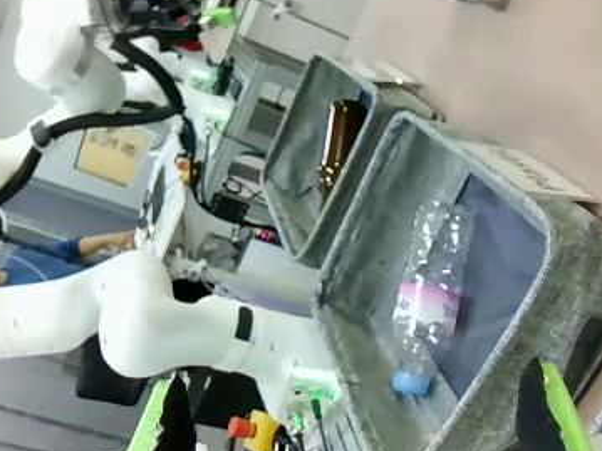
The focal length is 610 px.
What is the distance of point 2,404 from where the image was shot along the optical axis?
3.12 m

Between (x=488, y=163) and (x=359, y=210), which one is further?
(x=359, y=210)

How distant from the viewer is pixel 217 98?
2190mm

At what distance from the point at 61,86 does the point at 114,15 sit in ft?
0.40

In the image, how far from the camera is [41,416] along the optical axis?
10.483 feet

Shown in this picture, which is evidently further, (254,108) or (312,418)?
(254,108)

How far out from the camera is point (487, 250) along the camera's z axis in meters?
0.52

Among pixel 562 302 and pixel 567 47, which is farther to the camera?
pixel 567 47

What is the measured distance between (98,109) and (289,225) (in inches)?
11.99

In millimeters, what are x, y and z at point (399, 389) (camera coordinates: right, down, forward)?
(91, 147, 533)

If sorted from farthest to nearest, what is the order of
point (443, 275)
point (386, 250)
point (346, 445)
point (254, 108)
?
point (254, 108)
point (346, 445)
point (386, 250)
point (443, 275)

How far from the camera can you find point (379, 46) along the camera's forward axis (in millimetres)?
840

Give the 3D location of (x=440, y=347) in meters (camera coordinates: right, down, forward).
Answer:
(0.124, 0.108, 0.526)

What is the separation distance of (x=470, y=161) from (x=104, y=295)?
600mm

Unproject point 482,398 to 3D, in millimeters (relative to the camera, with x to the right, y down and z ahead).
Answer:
(113, 106, 357)

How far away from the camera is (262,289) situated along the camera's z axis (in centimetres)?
237.2

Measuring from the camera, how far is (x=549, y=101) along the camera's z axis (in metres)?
0.49

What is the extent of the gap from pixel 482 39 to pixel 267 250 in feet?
6.16

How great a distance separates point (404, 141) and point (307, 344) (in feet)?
1.52

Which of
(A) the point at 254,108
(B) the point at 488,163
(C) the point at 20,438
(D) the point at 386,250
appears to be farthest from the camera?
(C) the point at 20,438

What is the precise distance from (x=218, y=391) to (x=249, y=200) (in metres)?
0.82

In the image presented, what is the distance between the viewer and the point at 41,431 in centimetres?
313.7

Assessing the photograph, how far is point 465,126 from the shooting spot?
1.954 ft
